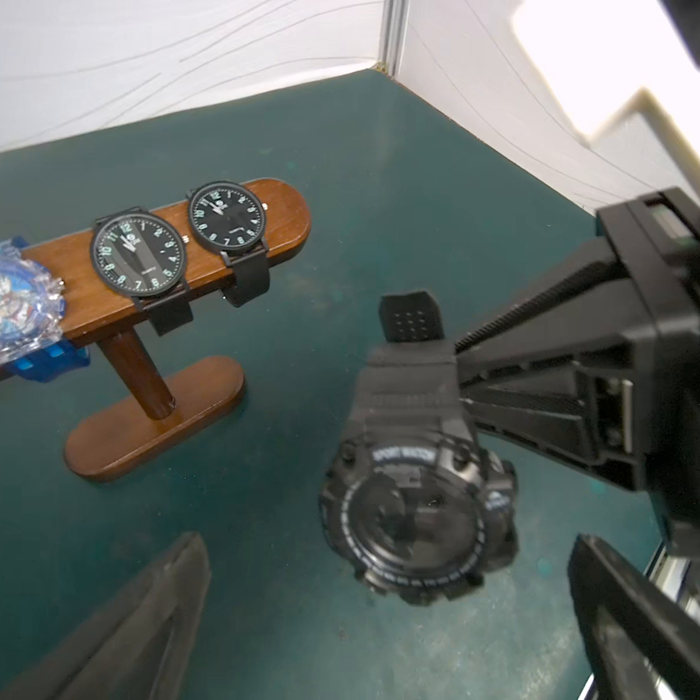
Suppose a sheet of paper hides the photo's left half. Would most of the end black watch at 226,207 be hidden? yes
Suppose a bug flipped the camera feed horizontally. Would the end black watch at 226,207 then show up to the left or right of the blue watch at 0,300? left
